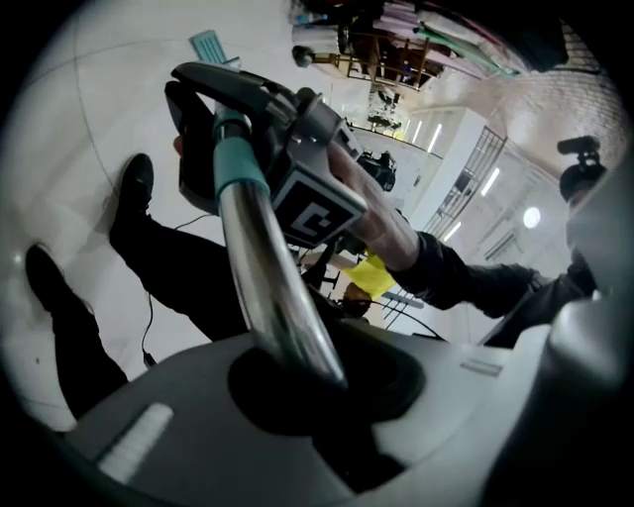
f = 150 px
Prompt: Say the depth of the spot at (x=331, y=290). Tell me briefly.
Response: 5.9 feet, roughly.

